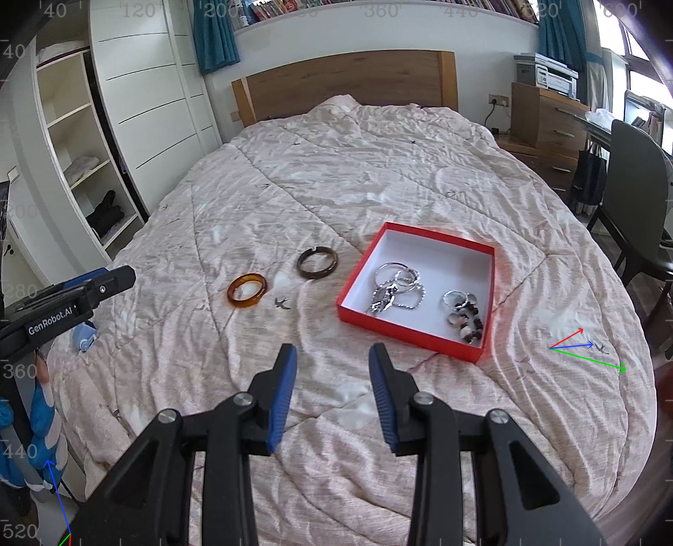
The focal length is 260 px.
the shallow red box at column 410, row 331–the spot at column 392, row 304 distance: 77mm.
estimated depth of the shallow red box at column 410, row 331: 302mm.
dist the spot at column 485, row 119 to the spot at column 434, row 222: 1642mm.
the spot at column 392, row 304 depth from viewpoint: 374mm.
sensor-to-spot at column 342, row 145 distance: 958mm.
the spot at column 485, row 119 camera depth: 1344mm.
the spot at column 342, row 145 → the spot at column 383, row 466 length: 1063mm.
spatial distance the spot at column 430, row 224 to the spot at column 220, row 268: 433mm.
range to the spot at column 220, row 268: 502mm.
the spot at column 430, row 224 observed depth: 474mm.
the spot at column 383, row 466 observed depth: 217mm.
